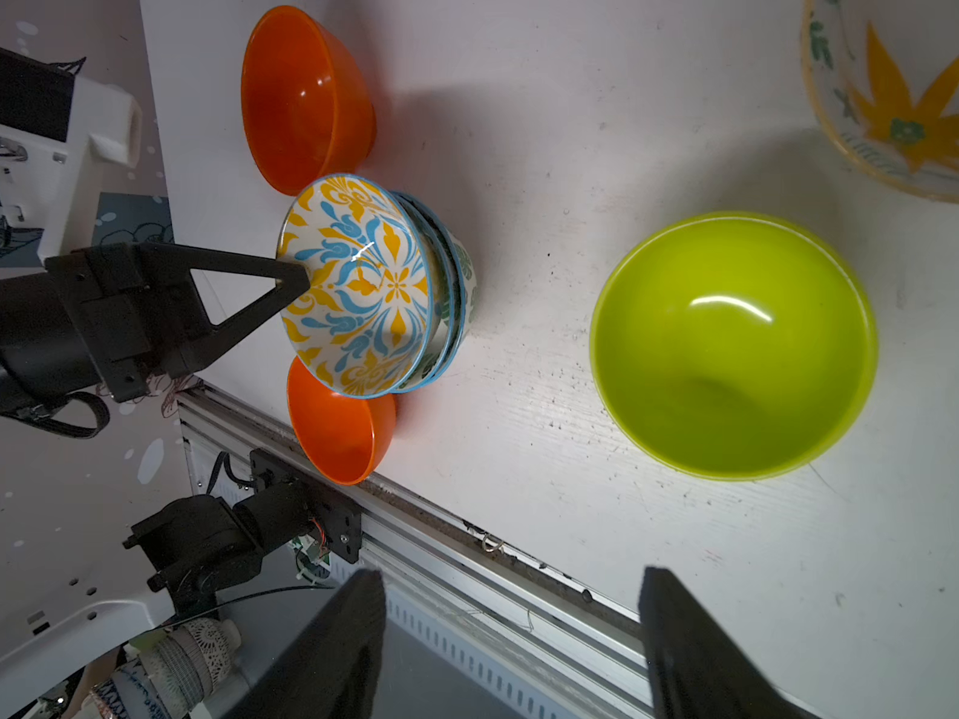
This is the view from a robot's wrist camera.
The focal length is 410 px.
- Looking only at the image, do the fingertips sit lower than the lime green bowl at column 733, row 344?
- Yes
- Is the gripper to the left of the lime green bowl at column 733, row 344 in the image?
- Yes
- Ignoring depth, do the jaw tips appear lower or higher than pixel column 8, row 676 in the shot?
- Higher
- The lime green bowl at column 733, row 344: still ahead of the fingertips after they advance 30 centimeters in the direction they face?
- No
